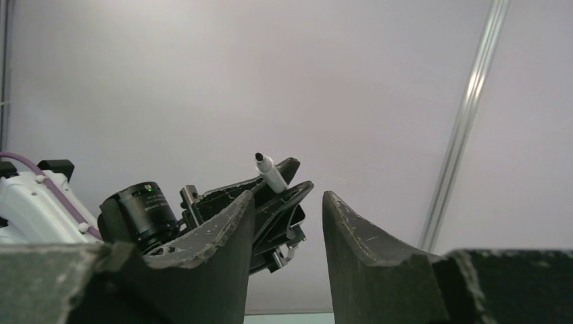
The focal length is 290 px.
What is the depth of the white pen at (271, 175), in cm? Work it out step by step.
Actual span ≈ 3.0 cm
Endpoints: (257, 152), (281, 191)
Span in pixels = √((281 − 257)² + (191 − 152)²) = 46 px
Depth = focal length × actual span ÷ span in pixels = 290 × 3.0 ÷ 46 = 18.9 cm
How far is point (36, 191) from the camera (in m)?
0.332
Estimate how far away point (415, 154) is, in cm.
79.3
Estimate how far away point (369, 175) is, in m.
0.764
